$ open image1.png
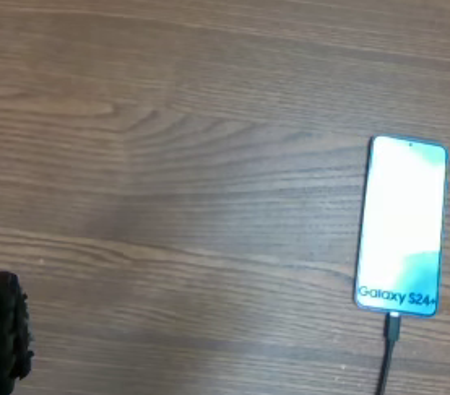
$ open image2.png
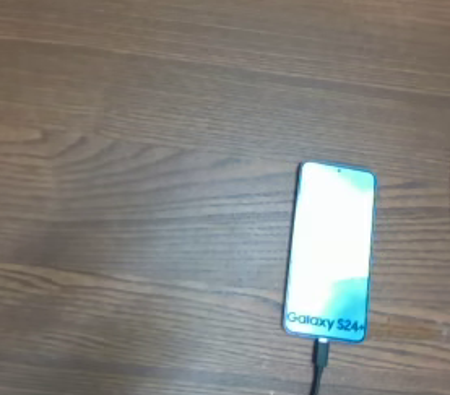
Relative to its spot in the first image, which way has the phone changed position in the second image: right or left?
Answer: left
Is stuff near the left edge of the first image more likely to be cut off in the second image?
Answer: yes
